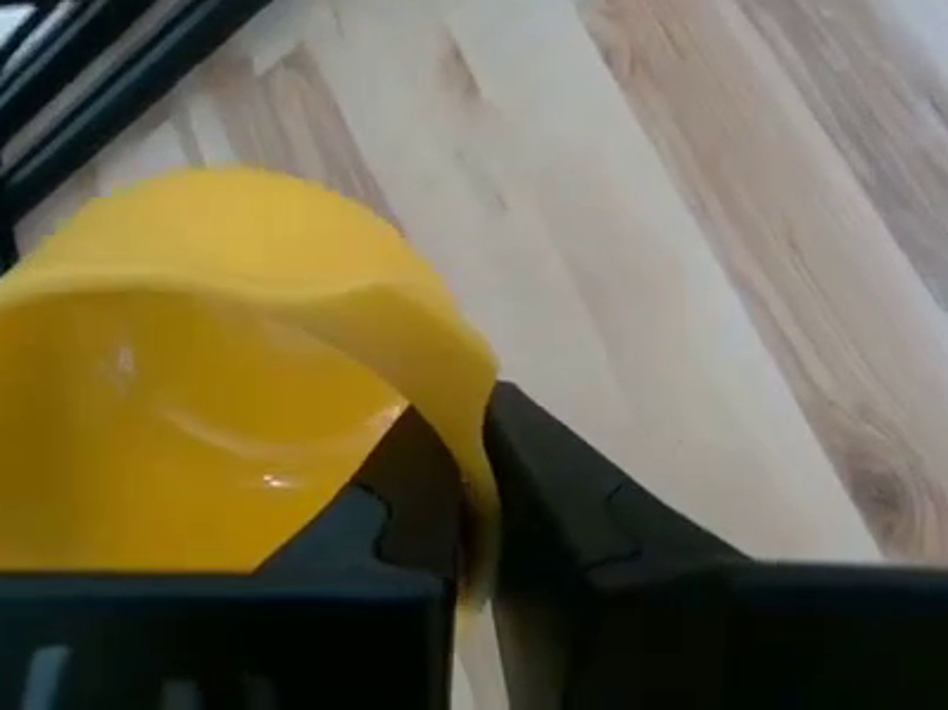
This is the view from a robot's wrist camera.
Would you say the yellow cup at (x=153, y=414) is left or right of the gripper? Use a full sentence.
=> Relative to the end effector, the yellow cup at (x=153, y=414) falls on the left.
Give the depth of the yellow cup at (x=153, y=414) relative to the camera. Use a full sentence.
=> The range from the camera to the yellow cup at (x=153, y=414) is 12 centimeters.
